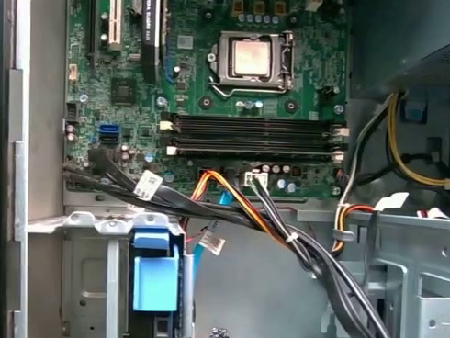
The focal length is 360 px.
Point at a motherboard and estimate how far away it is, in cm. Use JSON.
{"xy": [192, 80], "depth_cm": 31.2}
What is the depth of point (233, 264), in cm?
34.0
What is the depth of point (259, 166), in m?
0.312
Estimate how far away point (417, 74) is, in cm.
26.7
